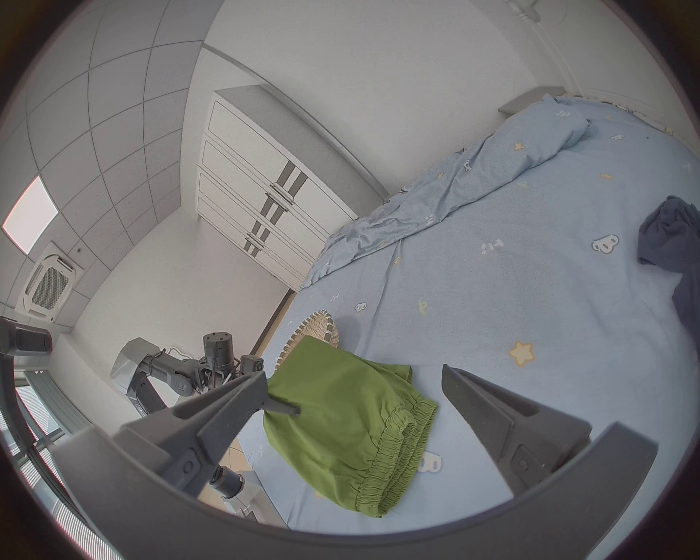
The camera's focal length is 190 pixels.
Tell me the distance between the camera and point column 197, row 296. No need to be exact.
2.8 m, roughly.
How far back is point column 206, row 218 relative to point column 320, row 403, as seen by the camera? No need to be exact.
1.7 m more distance.
From where this photo was taken, how far away is point column 427, row 127? No need to be exact.
I'd say 1.1 m.
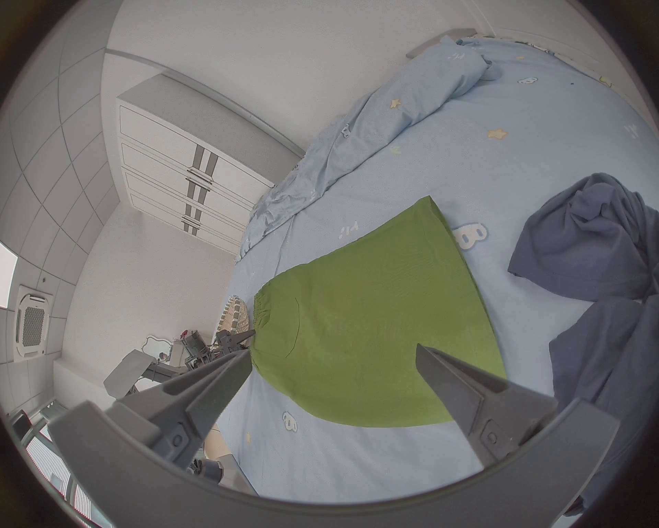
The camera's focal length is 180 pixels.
Tell me the distance between the camera and point column 477, row 228. No need to be exact.
0.2 m, roughly.
How far back is point column 235, row 203 relative to point column 429, row 266, as seen by the camera? No need to be exact.
1.2 m more distance.
From where this photo was taken, how far away is point column 264, row 189? No need to be exact.
I'd say 1.3 m.
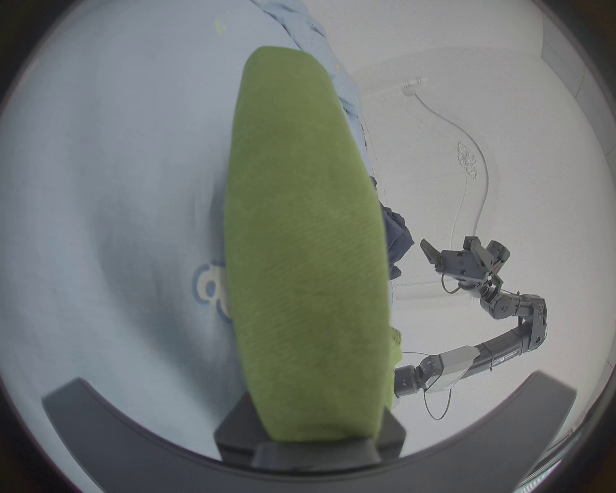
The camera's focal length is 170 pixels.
Tell me the distance between the camera and point column 383, row 108. No need to be exact.
0.9 m, roughly.
From where this photo was taken, how far away is point column 395, row 130? No need to be exact.
I'd say 0.8 m.
